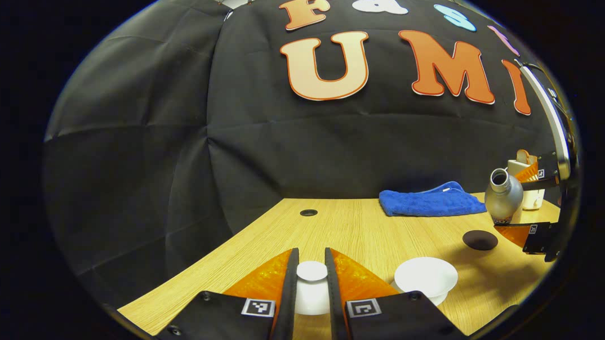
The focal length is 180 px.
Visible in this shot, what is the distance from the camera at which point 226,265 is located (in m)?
0.261

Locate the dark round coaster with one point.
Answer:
(480, 240)

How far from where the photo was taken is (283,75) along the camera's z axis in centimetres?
56.2

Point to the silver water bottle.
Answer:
[503, 196]

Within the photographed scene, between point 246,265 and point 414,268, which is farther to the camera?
point 246,265

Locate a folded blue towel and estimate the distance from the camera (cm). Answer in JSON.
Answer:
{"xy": [431, 201], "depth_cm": 43.8}

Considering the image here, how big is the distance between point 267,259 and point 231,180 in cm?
44.8

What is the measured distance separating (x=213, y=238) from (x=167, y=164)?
0.365 meters

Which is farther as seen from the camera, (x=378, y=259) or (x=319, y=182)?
(x=319, y=182)

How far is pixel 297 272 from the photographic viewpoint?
4.12 inches

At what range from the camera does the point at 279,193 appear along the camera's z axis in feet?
2.305

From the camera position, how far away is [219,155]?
0.635 meters

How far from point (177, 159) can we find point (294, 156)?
0.405 metres

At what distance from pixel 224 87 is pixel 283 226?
0.599 metres

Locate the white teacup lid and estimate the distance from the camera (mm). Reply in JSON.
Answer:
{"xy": [312, 272], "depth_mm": 104}

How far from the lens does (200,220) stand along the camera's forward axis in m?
0.551

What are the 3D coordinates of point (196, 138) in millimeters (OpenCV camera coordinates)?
(-376, -129, 551)

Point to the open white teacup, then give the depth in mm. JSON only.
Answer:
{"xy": [426, 278], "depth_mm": 136}

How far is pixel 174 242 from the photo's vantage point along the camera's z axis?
0.420 meters

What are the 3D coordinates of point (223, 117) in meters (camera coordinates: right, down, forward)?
(-0.293, -0.222, 0.602)

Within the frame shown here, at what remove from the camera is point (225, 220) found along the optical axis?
0.683 metres

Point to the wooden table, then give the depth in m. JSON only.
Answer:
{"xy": [352, 230], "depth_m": 0.411}

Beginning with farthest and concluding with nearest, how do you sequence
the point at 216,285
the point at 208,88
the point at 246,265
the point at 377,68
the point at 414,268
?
the point at 208,88 → the point at 377,68 → the point at 246,265 → the point at 216,285 → the point at 414,268
